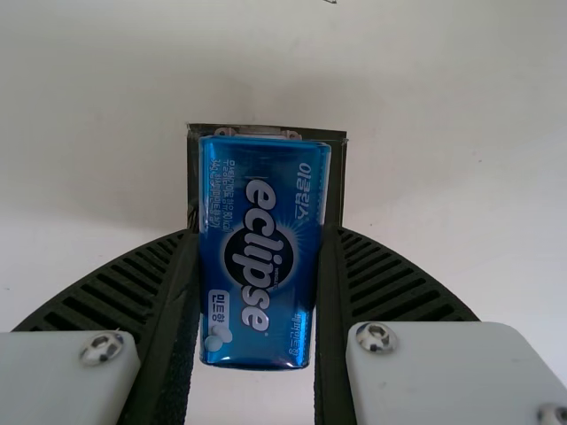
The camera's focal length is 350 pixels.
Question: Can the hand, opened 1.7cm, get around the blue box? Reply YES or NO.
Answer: NO

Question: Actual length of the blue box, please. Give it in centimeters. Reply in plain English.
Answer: It's 7.5cm long.

